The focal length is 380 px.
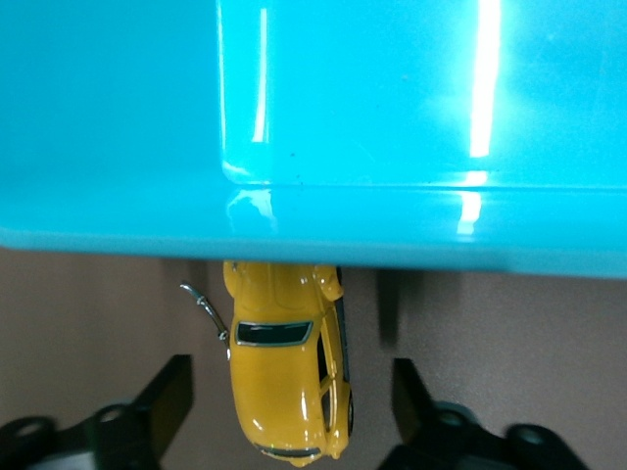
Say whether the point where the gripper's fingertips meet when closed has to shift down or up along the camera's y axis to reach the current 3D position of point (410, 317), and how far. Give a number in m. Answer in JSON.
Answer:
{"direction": "up", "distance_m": 0.028}

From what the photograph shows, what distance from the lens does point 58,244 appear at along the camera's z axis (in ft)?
0.25

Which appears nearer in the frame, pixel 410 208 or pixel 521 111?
pixel 410 208

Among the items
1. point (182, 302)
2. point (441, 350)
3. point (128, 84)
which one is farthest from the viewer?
point (182, 302)

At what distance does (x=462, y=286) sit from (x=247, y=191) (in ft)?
0.32

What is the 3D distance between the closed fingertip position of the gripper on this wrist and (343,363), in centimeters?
2.3

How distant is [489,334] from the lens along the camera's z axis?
0.529 feet

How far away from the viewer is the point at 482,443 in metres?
0.10

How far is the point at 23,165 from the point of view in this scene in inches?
2.91

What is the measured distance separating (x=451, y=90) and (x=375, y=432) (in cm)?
15.5

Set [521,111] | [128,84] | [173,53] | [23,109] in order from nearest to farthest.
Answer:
1. [23,109]
2. [128,84]
3. [173,53]
4. [521,111]

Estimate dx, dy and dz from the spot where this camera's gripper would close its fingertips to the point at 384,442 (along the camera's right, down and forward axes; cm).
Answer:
(4.2, 3.4, 1.4)

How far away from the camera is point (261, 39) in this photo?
6.16 inches

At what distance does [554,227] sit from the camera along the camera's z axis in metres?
0.09

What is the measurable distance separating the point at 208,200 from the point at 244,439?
135 mm

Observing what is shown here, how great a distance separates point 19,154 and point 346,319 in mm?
133

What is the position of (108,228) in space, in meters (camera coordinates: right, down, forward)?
(-0.045, -0.002, 0.082)

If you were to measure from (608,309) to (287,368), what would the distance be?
13.0 centimetres

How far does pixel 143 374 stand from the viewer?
0.650ft

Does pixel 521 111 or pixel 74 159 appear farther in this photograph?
pixel 521 111

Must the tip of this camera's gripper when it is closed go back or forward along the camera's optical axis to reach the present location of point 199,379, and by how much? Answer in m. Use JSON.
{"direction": "forward", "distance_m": 0.028}

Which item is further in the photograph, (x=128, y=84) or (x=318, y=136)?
(x=318, y=136)

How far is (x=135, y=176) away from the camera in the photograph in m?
0.10

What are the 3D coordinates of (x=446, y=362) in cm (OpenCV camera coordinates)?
(5.7, 5.4, 16.7)

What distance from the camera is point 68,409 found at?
0.21 meters

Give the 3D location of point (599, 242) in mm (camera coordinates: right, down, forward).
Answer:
(60, 1, 79)

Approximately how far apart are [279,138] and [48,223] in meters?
0.10
